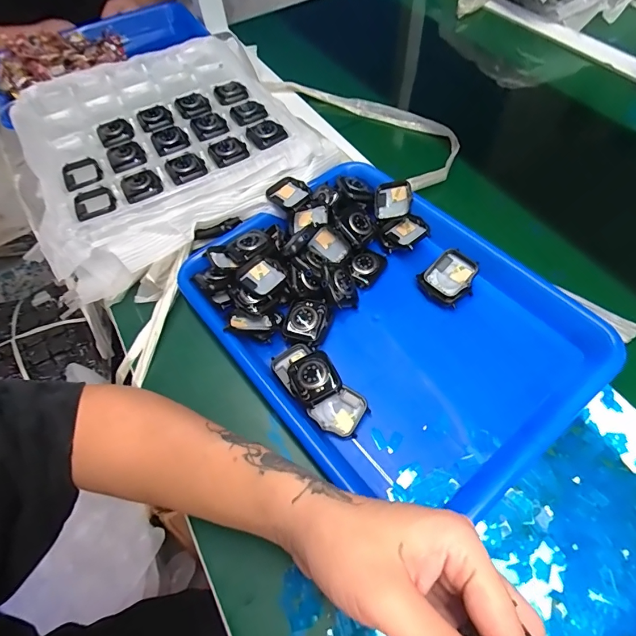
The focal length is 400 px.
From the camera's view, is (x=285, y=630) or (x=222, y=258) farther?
(x=222, y=258)

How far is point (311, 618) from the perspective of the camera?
0.885ft

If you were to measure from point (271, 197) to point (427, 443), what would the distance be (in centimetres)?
28.9

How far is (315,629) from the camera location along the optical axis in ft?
0.87

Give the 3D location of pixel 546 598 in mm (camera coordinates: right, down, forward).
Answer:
(149, 182, 261)

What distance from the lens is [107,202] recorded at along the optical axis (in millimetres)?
416

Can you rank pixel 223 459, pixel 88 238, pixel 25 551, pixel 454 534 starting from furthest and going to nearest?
1. pixel 88 238
2. pixel 25 551
3. pixel 223 459
4. pixel 454 534

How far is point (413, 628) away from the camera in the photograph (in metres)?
0.17

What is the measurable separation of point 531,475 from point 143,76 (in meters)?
0.66

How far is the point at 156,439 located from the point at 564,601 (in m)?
0.29

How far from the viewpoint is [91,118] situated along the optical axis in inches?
19.69

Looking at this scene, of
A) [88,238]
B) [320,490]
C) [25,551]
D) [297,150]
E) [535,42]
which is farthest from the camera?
[535,42]

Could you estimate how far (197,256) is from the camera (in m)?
0.41

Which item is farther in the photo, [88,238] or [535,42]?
[535,42]

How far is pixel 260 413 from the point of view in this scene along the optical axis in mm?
354

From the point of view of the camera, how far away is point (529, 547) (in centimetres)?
27.8

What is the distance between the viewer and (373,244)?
0.41 metres

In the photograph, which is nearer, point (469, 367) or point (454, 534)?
point (454, 534)

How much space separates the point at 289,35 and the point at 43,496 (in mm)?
913

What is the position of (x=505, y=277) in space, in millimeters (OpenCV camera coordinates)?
(174, -37, 373)

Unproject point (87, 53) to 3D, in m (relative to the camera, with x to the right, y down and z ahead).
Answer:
(-0.389, -0.448, 0.681)

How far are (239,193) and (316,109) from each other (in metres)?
0.24

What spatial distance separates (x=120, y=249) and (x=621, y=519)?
0.47m
